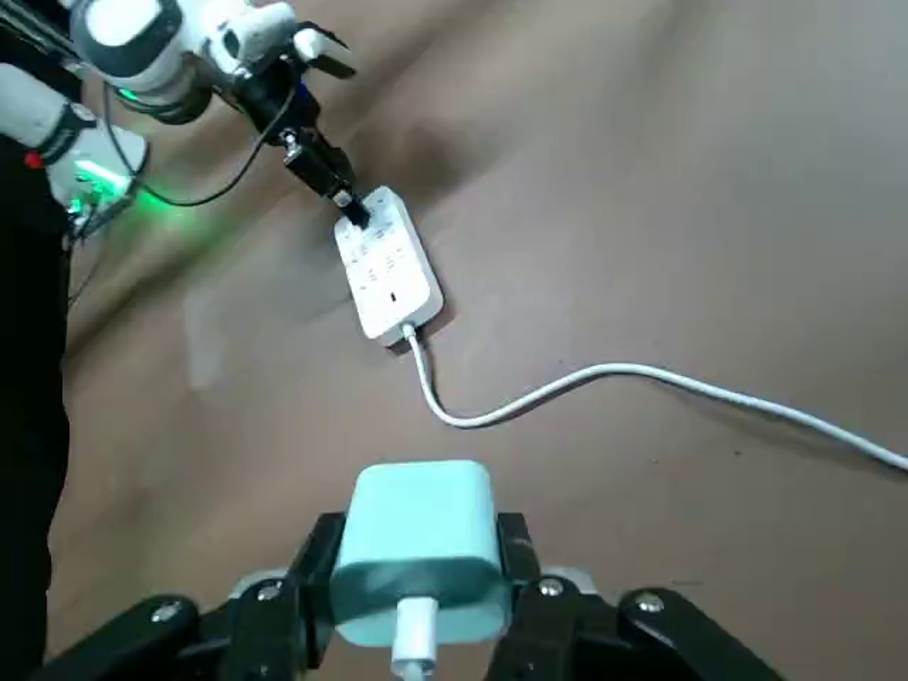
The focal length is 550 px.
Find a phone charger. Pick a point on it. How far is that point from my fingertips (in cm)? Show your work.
Where the fingertips would meet: pixel (425, 535), depth ≈ 15.6 cm
Phone charger: pixel (422, 545), depth ≈ 12.7 cm
Forward = object depth - fingertip depth = 12.7 - 15.6 = -2.9 cm
Right of the fingertips ≈ 0.1 cm
Down from the fingertips ≈ -0.8 cm
Distance = √(forward² + right² + down²) = √((-2.9)² + 0.1² + (-0.8)²) = 3.0 cm
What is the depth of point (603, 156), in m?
0.529
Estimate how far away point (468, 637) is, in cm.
13.3
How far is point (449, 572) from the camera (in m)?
0.123
